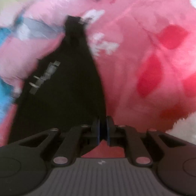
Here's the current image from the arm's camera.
Query: what depth is pixel 111,183 at
(Unit: cm)
Result: around 4.5cm
Query: Estimate depth: pixel 32,142. (Unit: cm)
Result: around 7.5cm
Query: Please tell me the depth of pixel 122,135 as seen from the camera. (Unit: cm)
Result: around 9.3cm
Query: Straight-line distance, pixel 105,188 to pixel 32,142? (Unit: cm)
Result: around 5.3cm
Query: Find the depth of pixel 186,144. (Unit: cm)
Result: around 6.5cm
Query: Along the viewing direction, how far away is pixel 120,135? (Unit: cm)
Result: around 9.3cm
Query: Is pixel 105,188 more distant from the camera than 8cm?
Result: no
